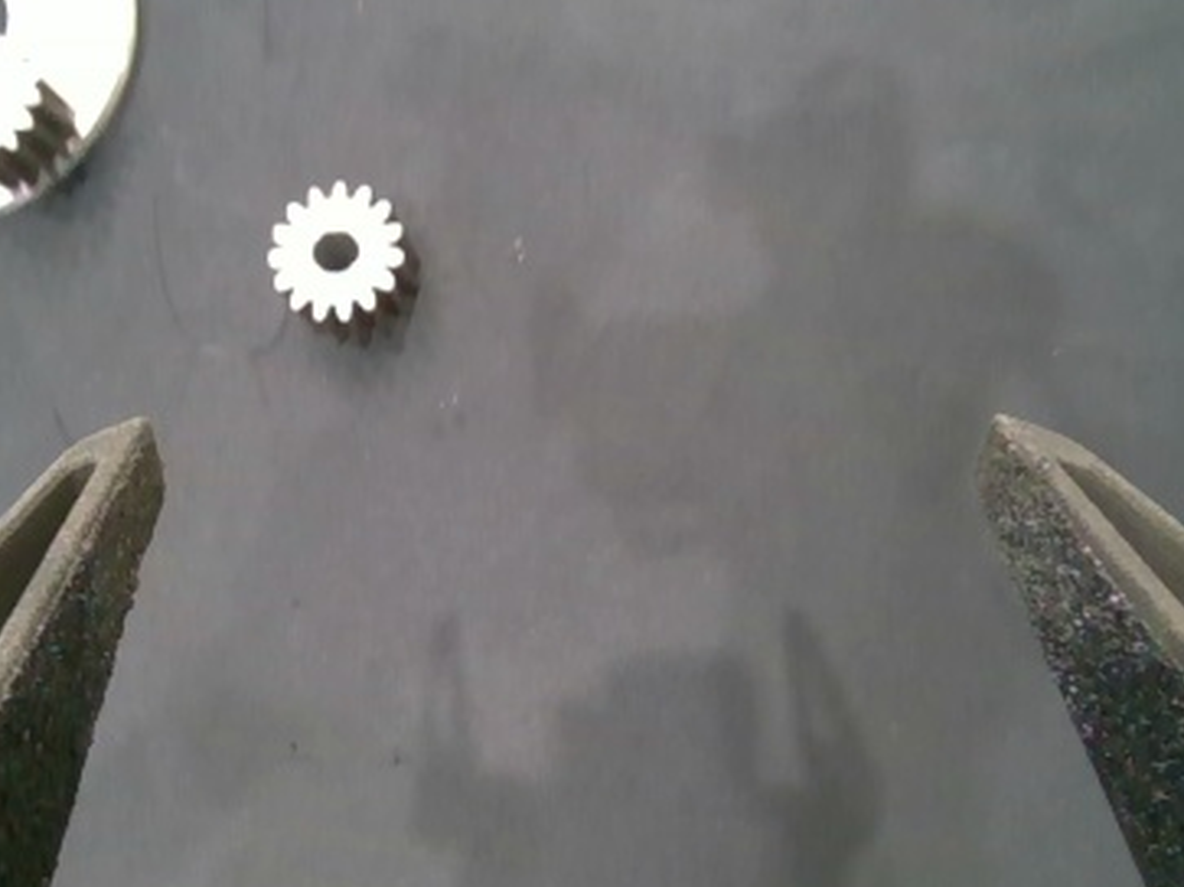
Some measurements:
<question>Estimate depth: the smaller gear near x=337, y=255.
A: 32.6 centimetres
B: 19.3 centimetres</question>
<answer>A</answer>
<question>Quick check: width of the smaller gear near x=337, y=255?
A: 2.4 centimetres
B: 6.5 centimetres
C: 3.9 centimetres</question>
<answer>C</answer>
